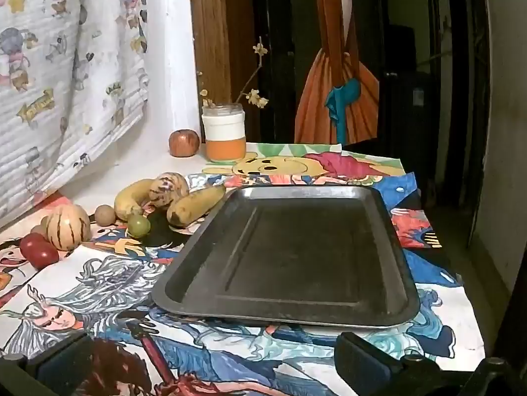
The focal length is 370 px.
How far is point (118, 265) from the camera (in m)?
0.34
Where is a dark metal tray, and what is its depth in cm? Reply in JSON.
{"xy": [289, 251], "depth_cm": 35.7}
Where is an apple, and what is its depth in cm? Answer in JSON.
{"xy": [184, 143], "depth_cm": 75.3}
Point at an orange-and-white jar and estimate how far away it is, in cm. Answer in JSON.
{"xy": [223, 133], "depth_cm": 68.2}
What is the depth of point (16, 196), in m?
0.42
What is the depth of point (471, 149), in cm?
192.7
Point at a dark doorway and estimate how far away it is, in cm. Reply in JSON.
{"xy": [433, 52], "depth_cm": 190.1}
